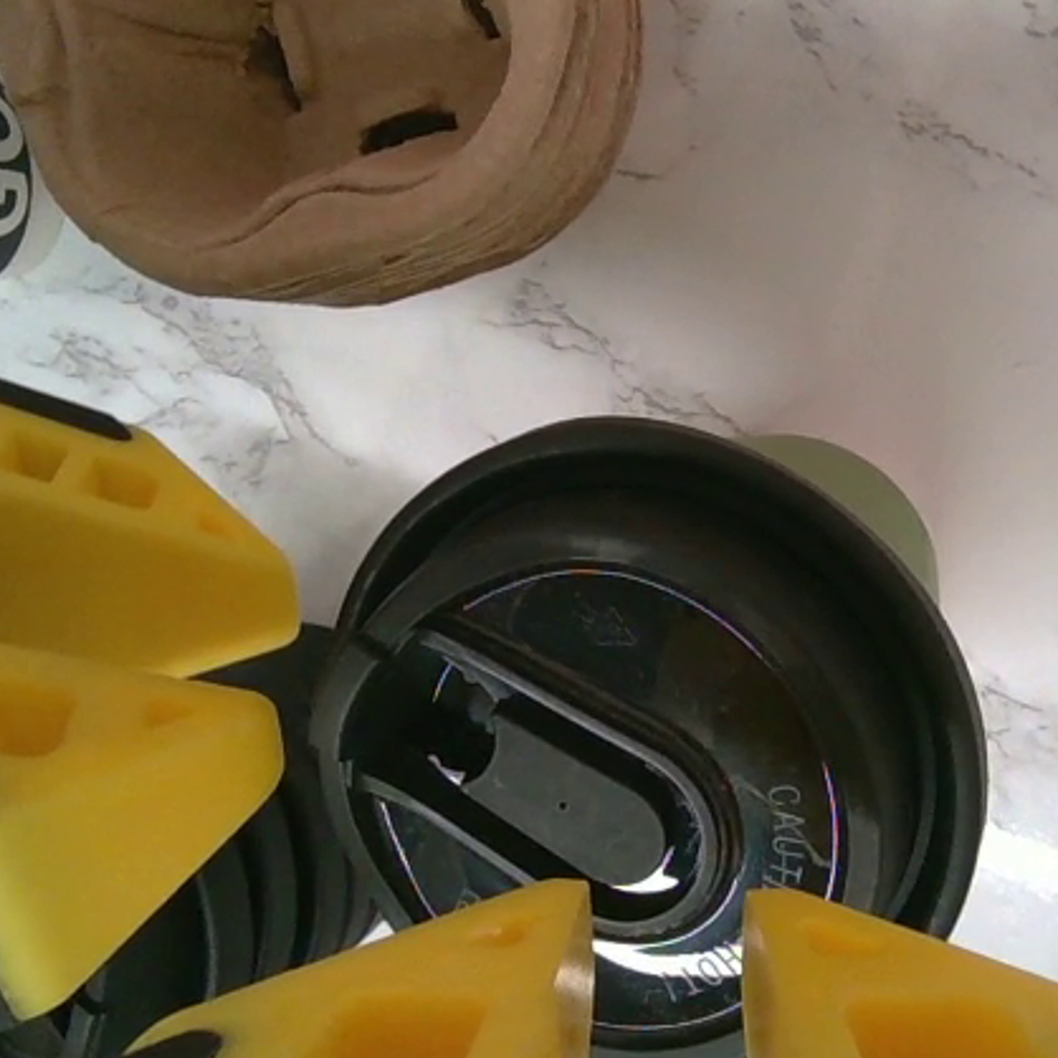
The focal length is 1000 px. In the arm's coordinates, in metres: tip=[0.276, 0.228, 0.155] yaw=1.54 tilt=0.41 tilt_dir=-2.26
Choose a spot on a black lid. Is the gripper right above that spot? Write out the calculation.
Black lid: pixel (631, 666)
Spot straight below the gripper: (724, 841)
Gap right in the image ~ -0.013 m
Gap up in the image ~ 0.018 m
Image right, in the arm's axes = (cos(yaw), sin(yaw)) = (cos(1.54), sin(1.54)) = (0.031, 1.000)
Image up, in the arm's axes = (-sin(yaw), cos(yaw)) = (-1.000, 0.031)
Move = gap right * image right + gap up * image up = -0.013 * (0.031, 1.000) + 0.018 * (-1.000, 0.031) = (-0.018, -0.012) m
Target = tip + move = (0.276, 0.228) + (-0.018, -0.012) = (0.258, 0.216) m
Distance to move = sqrt((-0.018)**2 + (-0.012)**2) = 0.022 m
Lined up (within 0.02 m)? 0.022 >= 0.02, so no
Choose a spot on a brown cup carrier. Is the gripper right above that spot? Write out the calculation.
Brown cup carrier: pixel (272, 115)
Spot straight below the gripper: (724, 841)
Gap right in the image ~ -0.121 m
Gap up in the image ~ 0.102 m
Image right, in the arm's axes = (cos(yaw), sin(yaw)) = (cos(1.54), sin(1.54)) = (0.031, 1.000)
Image up, in the arm's axes = (-sin(yaw), cos(yaw)) = (-1.000, 0.031)
Move = gap right * image right + gap up * image up = -0.121 * (0.031, 1.000) + 0.102 * (-1.000, 0.031) = (-0.106, -0.118) m
Target = tip + move = (0.276, 0.228) + (-0.106, -0.118) = (0.170, 0.110) m
Distance to move = sqrt((-0.106)**2 + (-0.118)**2) = 0.159 m
Lined up (within 0.02 m)? 0.159 >= 0.02, so no
